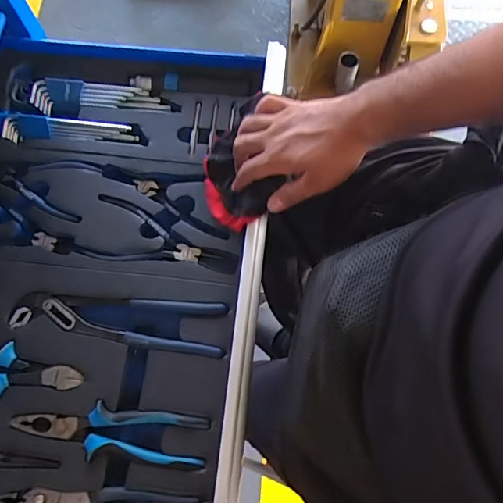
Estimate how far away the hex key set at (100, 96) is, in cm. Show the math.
Opposite edges: (29, 100), (165, 100)
Real size parallel to the image plane ~ 17.8 cm
Apparent size = 165 - 29 = 136 px
Focal length ~ 460 px
Distance from the camera = focal length * real size / apparent size = 460 * 17.8 / 136 = 60.2 cm
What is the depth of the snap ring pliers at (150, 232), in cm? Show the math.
Opposite edges: (79, 252), (236, 268)
Real size parallel to the image plane ~ 18.4 cm
Apparent size = sqrt((236 - 79)**2 + (268 - 252)**2) = 158 px
Distance from the camera = focal length * real size / apparent size = 460 * 18.4 / 158 = 53.6 cm
